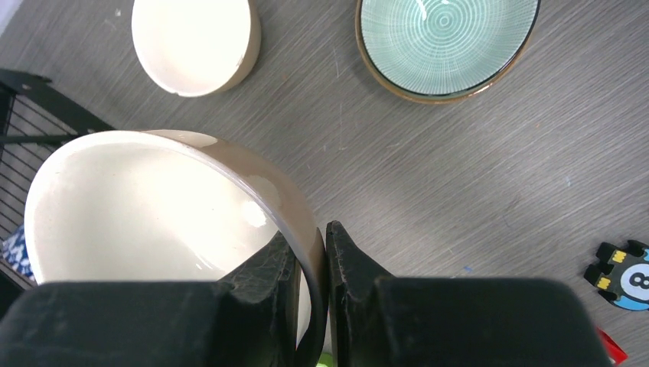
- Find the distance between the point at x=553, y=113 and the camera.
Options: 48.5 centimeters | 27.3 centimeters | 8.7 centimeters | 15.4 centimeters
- 27.3 centimeters
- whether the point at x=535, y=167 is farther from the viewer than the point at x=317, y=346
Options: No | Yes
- Yes
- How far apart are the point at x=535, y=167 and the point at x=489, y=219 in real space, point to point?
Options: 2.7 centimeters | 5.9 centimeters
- 5.9 centimeters
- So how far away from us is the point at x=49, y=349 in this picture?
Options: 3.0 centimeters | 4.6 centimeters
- 3.0 centimeters
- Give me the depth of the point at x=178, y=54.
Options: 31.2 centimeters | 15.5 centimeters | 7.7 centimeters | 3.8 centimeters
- 31.2 centimeters
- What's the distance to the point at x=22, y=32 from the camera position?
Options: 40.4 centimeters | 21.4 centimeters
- 40.4 centimeters
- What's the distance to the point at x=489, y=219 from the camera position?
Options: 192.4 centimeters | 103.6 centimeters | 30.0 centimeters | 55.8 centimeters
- 30.0 centimeters
